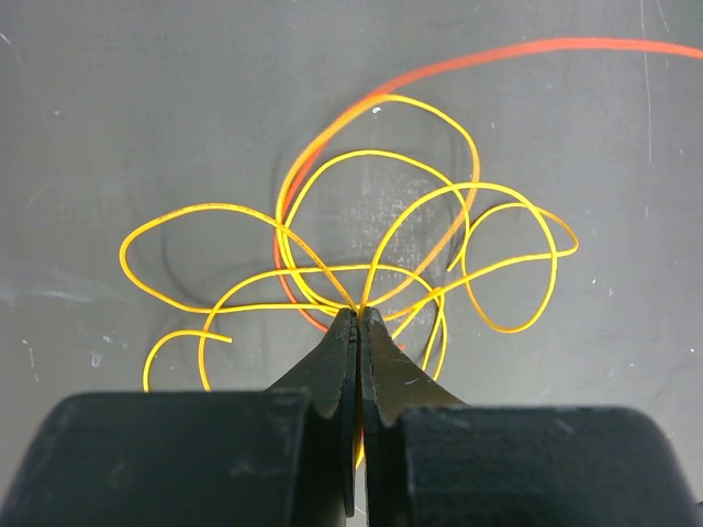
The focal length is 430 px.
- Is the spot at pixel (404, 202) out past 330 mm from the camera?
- No
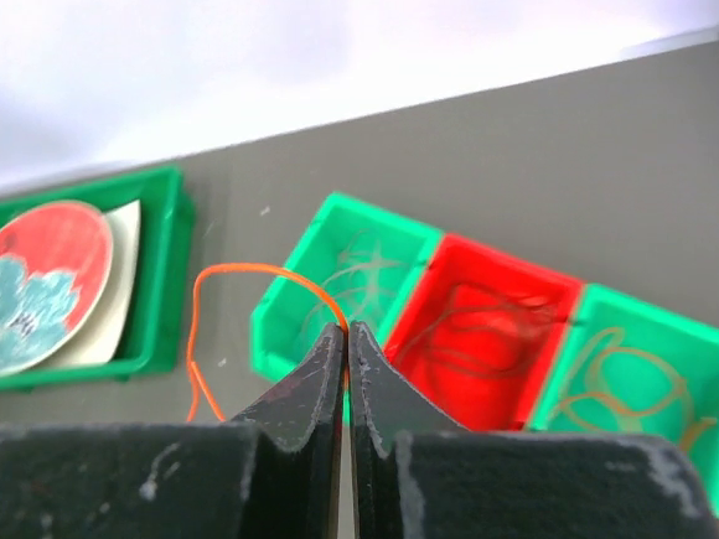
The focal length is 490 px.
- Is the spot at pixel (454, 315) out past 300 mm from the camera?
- Yes
